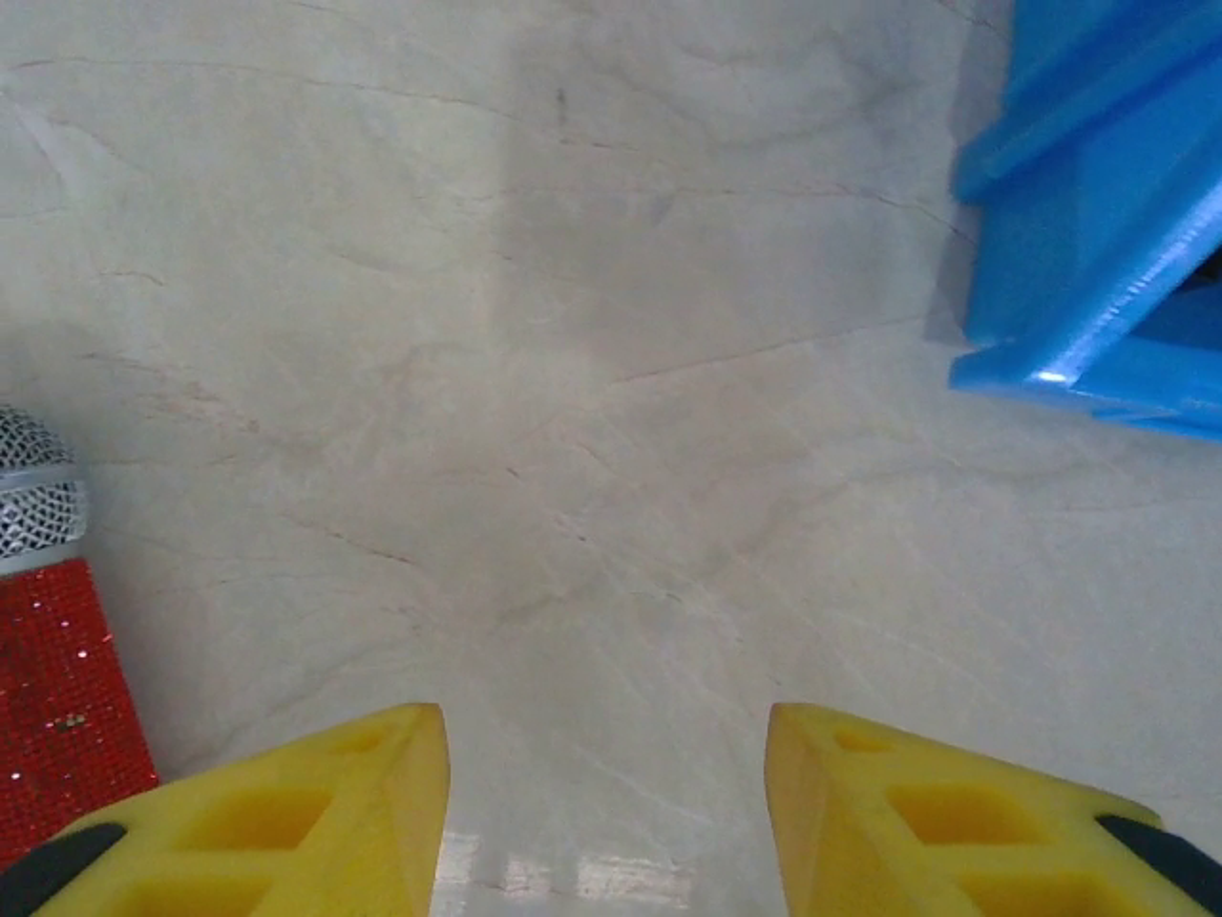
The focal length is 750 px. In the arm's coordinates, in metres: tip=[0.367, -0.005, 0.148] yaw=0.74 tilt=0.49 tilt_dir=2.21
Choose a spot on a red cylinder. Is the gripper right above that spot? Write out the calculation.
Red cylinder: at (58, 707)
Spot straight below the gripper: (580, 595)
Offset right in the picture ≈ -0.131 m
Offset up in the picture ≈ -0.022 m
Picture right, in the arm's axes = (cos(yaw), sin(yaw)) = (cos(0.74), sin(0.74)) = (0.738, 0.674)
Picture up, in the arm's axes = (-sin(yaw), cos(yaw)) = (-0.674, 0.738)
Move = offset right × picture right + offset up × picture up = -0.131 × (0.738, 0.674) + (-0.022) × (-0.674, 0.738) = (-0.082, -0.105) m
New position = tip + move = (0.367, -0.005) + (-0.082, -0.105) = (0.285, -0.110) m
Length of the move = √((-0.082)² + (-0.105)²) = 0.133 m
Lined up (within 0.02 m)? 0.133 ≥ 0.02, so no
